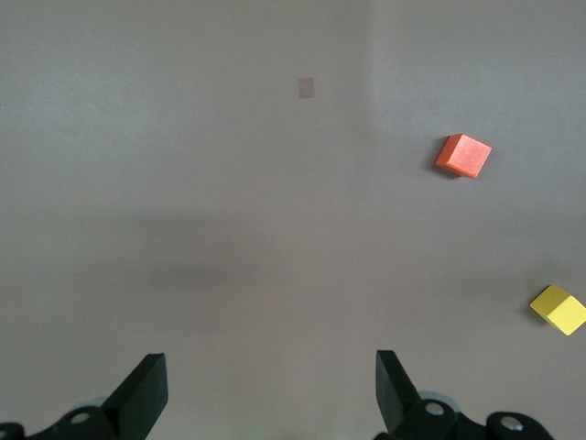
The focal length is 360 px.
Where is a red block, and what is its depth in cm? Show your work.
Location: (462, 156)
Opposite edges: (445, 145), (482, 165)
Apparent size = sqrt((482 - 445)^2 + (165 - 145)^2) = 42 px
Real size: about 6.0 cm
Distance from the camera = focal length * real size / apparent size = 360 * 6.0 / 42 = 51.4 cm
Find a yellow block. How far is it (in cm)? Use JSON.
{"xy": [558, 307], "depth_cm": 54.8}
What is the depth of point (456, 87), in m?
0.535
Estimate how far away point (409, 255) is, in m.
0.587
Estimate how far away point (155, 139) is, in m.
0.568
